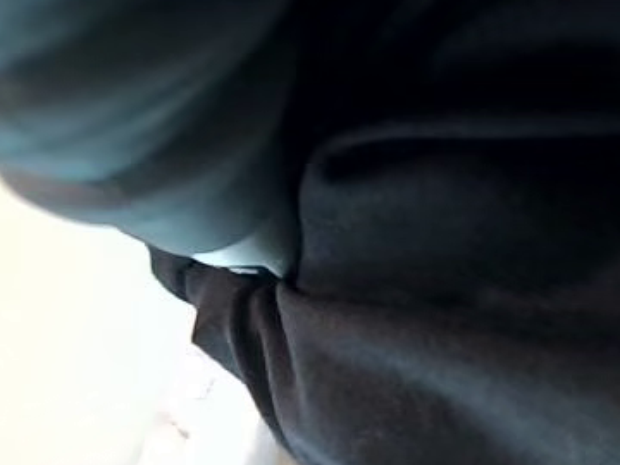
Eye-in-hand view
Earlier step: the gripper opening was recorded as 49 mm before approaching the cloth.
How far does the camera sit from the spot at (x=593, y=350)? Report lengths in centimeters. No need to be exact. 7 cm
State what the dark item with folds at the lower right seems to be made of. It seems to be made of soft woven cloth.
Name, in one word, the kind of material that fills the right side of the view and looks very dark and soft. fabric
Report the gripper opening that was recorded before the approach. The recorded gripper opening was 49 mm.
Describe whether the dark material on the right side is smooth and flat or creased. creased
